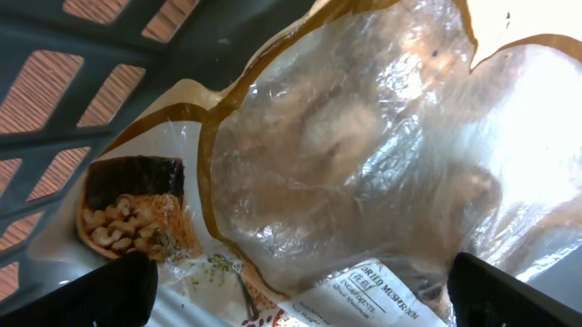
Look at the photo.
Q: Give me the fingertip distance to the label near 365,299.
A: approx 1.0 inches
